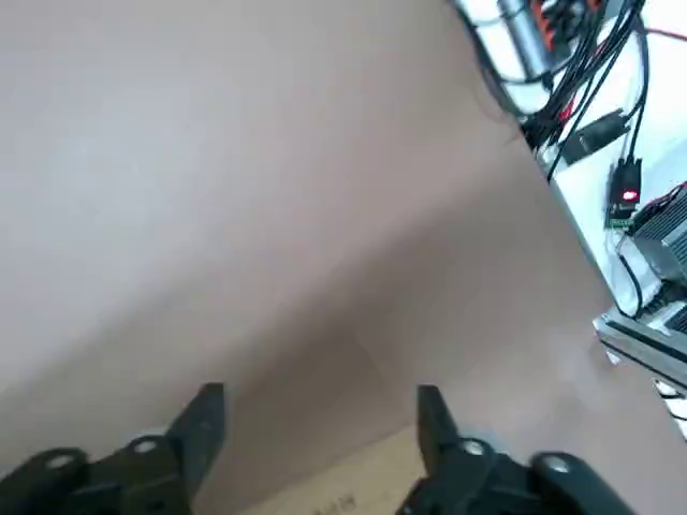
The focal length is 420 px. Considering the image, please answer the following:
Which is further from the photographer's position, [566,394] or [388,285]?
[566,394]

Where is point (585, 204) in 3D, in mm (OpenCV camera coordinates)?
(308, -76, 530)

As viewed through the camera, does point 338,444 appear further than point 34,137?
Yes

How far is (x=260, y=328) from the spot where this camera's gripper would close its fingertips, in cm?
36.2

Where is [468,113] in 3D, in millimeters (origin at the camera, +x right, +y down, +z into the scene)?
(145, -177, 488)

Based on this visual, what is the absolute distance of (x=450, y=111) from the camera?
485 mm

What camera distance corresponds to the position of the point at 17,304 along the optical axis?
0.467m

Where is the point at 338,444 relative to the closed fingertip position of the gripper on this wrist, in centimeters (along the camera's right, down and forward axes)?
(-0.1, 18.7, 38.7)

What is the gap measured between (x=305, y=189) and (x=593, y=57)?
1.220ft

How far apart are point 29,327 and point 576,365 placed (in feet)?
2.252

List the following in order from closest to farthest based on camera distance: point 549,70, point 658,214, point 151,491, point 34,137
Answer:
point 151,491 < point 34,137 < point 549,70 < point 658,214

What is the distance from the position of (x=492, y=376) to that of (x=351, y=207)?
11.48 inches

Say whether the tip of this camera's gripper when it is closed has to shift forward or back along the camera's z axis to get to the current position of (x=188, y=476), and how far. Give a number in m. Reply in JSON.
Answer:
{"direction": "back", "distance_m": 0.044}

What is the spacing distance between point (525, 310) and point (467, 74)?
0.990 ft

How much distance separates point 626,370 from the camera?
1.883ft

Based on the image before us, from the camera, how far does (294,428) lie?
0.533m

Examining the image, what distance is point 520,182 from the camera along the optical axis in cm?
51.0

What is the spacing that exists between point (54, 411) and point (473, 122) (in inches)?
23.91

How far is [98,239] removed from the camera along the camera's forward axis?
1.526ft

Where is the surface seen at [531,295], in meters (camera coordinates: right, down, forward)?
(0.242, 0.042, 0.538)

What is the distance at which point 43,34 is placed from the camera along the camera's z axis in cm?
42.5

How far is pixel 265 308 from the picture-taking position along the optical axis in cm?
50.1

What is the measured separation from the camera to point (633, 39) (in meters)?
0.493

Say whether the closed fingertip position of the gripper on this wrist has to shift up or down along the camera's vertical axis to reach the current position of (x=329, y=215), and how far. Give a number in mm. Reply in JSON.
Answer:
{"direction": "up", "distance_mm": 107}

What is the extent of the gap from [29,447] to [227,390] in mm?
244

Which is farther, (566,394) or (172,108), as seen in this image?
(566,394)

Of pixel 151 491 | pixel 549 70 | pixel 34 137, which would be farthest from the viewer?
pixel 549 70
